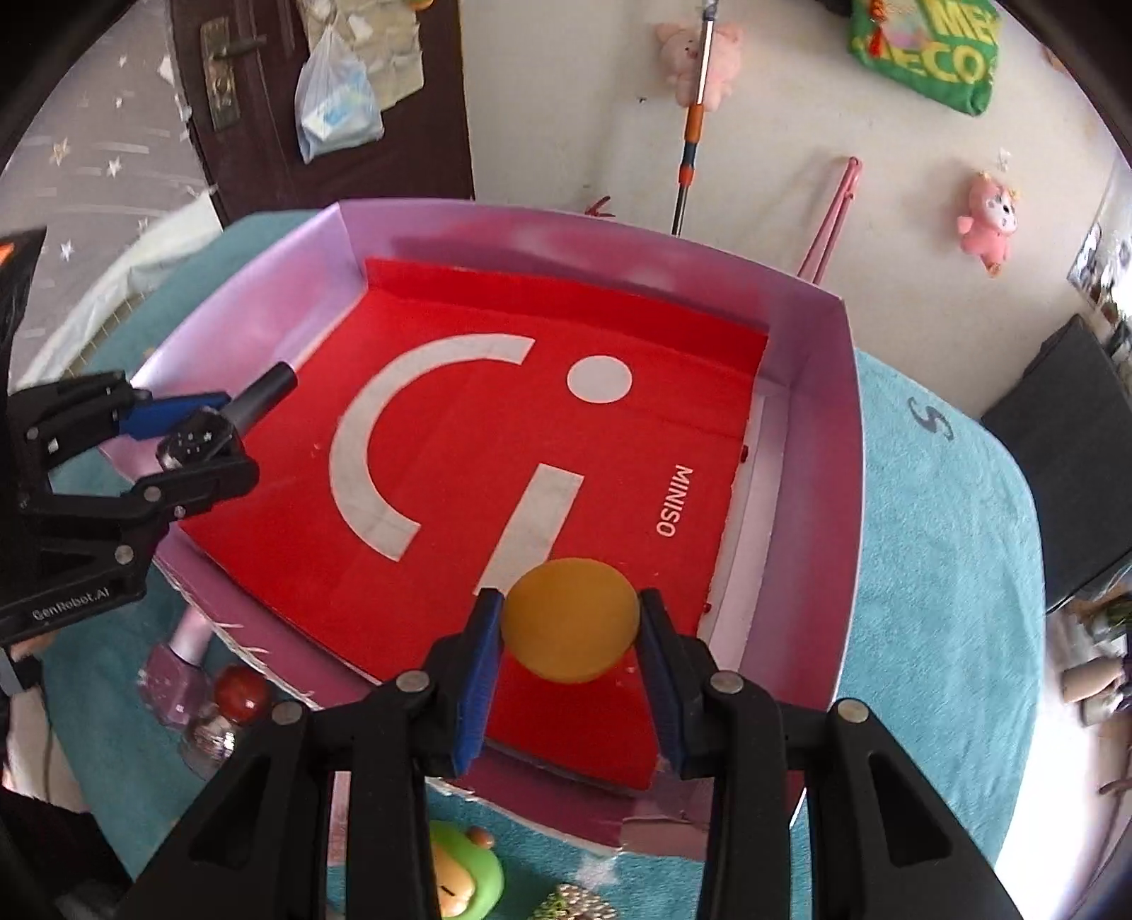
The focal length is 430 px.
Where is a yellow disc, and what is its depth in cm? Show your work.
Position in the image: (572, 614)
Edge pixels: (524, 665), (618, 571)
Span in the image = √((618 - 524)² + (665 - 571)²) = 133 px
Actual span ≈ 3.5 cm
Distance from the camera = focal length · actual span / span in the image = 430 · 3.5 / 133 = 11.3 cm
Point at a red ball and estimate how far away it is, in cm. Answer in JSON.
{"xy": [241, 694], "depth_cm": 11.6}
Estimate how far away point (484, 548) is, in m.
0.169
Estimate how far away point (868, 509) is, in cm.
17.9
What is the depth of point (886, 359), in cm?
97.5
